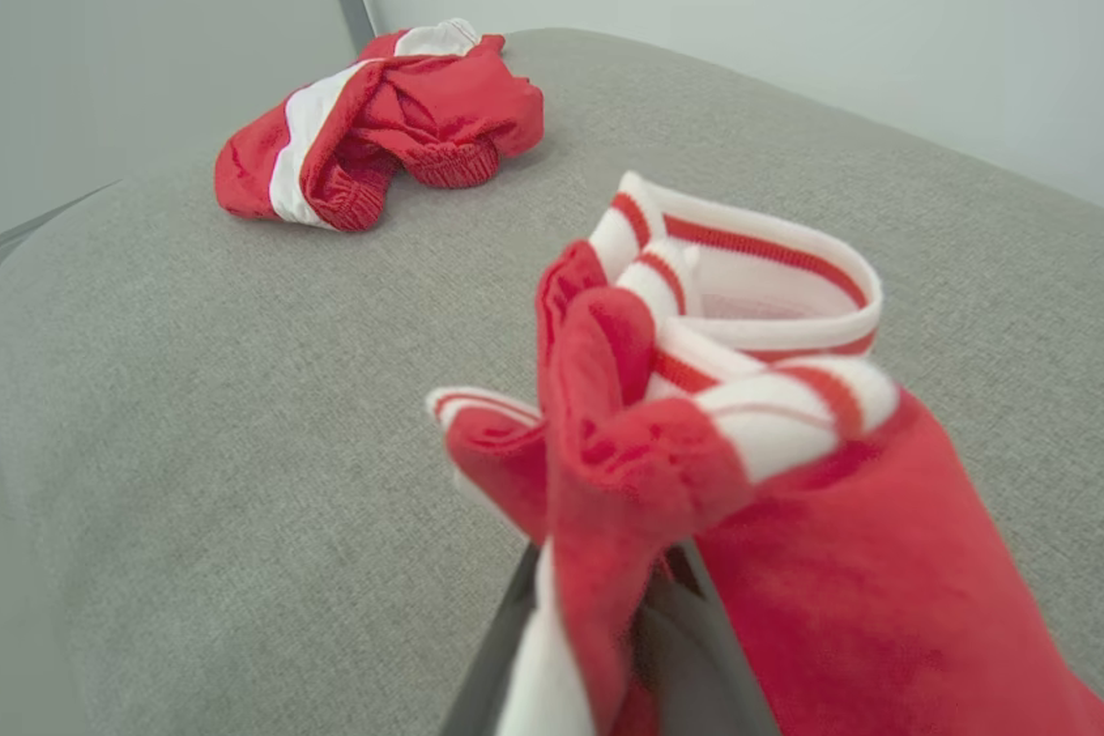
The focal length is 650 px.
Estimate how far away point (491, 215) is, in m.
0.320
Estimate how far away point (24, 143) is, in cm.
86.4
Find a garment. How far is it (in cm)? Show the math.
Pixel: (426, 109)
Edge pixels: (217, 197), (511, 76)
Apparent size = √((511 - 217)² + (197 - 76)²) = 318 px
Real size ≈ 16.6 cm
Distance from the camera = focal length · real size / apparent size = 650 · 16.6 / 318 = 33.9 cm
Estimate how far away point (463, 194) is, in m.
0.334
